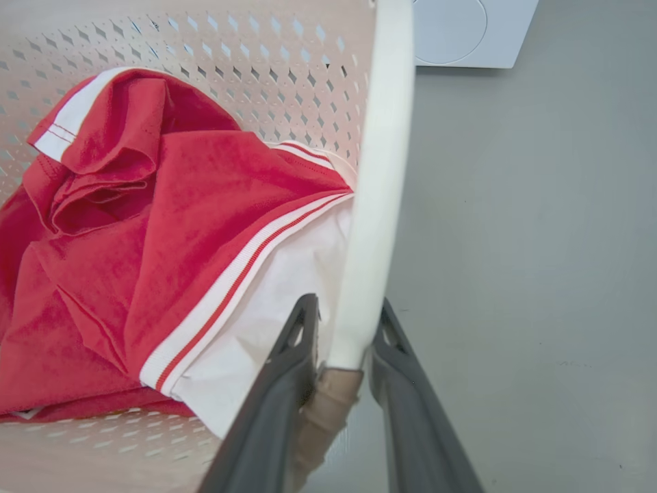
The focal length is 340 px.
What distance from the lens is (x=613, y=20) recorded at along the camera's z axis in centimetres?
25.8

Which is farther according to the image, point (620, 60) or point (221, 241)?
point (620, 60)

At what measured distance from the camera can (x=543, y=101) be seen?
24.9 cm

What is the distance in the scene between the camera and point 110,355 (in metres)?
0.158

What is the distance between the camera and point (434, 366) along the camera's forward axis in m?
0.203

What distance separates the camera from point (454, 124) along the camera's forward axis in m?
0.258

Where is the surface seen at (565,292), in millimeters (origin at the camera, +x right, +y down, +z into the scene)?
(145, 28, 199)

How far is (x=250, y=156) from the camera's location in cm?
18.0

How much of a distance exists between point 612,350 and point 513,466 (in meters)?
0.087

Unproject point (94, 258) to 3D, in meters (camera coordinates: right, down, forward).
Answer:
(-0.118, 0.006, 0.171)

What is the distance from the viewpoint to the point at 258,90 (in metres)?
0.212

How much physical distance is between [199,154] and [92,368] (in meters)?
0.118

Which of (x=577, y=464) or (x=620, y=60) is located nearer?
(x=577, y=464)

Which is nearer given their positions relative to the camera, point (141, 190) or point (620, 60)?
point (141, 190)

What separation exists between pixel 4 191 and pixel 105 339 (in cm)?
13.6

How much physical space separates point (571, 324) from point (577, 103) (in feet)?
0.530

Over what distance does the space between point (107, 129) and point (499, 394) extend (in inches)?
10.15

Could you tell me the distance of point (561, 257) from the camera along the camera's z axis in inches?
8.15

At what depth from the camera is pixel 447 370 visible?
200 millimetres

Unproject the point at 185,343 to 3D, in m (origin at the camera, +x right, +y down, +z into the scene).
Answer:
(-0.056, 0.038, 0.130)

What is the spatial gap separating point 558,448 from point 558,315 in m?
0.074
